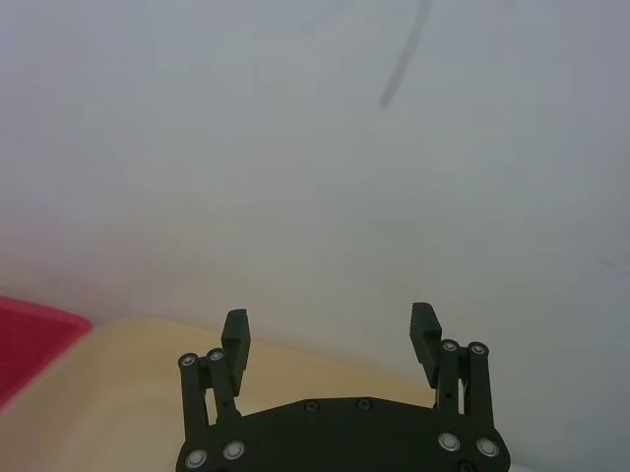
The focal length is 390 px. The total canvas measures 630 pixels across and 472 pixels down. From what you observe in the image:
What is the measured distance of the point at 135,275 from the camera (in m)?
0.408

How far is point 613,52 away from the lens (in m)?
0.239

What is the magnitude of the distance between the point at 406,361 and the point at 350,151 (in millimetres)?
208

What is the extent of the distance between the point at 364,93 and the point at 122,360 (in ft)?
1.040

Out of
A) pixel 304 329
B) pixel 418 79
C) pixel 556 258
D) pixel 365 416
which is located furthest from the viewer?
pixel 304 329

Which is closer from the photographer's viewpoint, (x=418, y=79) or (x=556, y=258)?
(x=418, y=79)

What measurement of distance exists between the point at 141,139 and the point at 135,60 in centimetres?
6.6

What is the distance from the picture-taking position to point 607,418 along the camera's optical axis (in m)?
0.351

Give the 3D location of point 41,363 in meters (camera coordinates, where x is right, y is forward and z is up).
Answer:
(-0.209, 0.292, -0.097)

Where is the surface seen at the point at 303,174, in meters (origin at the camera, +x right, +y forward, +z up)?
(-0.011, 0.330, 0.053)

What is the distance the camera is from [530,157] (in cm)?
27.7

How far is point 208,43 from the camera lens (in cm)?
30.0

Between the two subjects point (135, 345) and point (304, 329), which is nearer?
point (135, 345)

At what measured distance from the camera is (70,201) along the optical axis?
0.386m

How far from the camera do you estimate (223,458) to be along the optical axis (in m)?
0.098

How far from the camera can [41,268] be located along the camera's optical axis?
423mm

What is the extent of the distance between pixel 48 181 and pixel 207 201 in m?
0.168

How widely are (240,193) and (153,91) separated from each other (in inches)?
4.40

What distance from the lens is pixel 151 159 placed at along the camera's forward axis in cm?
35.3

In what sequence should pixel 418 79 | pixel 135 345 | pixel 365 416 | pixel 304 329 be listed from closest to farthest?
1. pixel 365 416
2. pixel 418 79
3. pixel 135 345
4. pixel 304 329

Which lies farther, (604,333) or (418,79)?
(604,333)

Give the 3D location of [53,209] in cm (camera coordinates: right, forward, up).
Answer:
(-27.0, 39.3, 2.7)

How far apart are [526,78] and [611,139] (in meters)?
0.072
